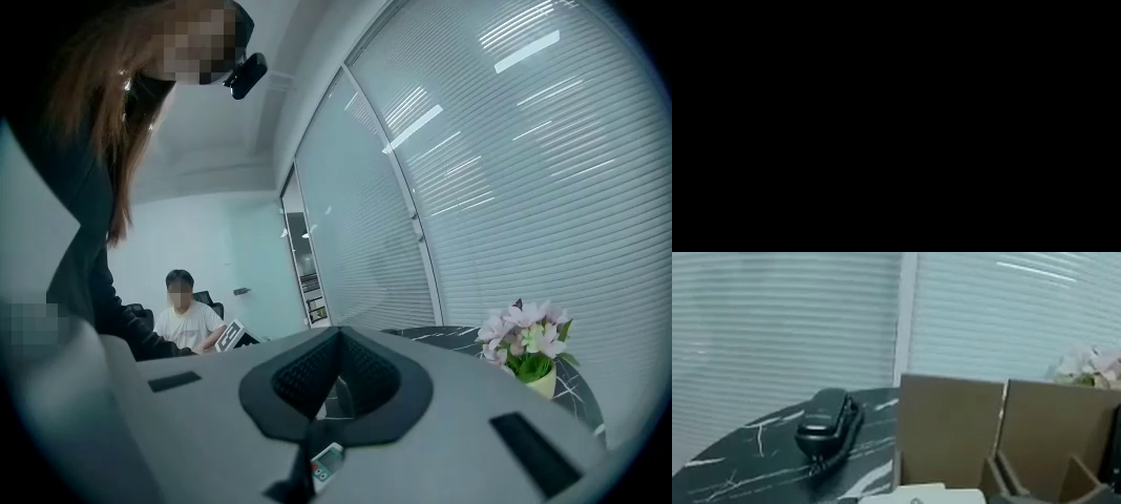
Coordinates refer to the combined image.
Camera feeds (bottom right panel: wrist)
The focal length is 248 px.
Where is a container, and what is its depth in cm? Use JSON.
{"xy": [955, 433], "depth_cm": 19.4}
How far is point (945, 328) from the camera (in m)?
0.629
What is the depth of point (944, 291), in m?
0.594
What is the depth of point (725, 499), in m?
0.222
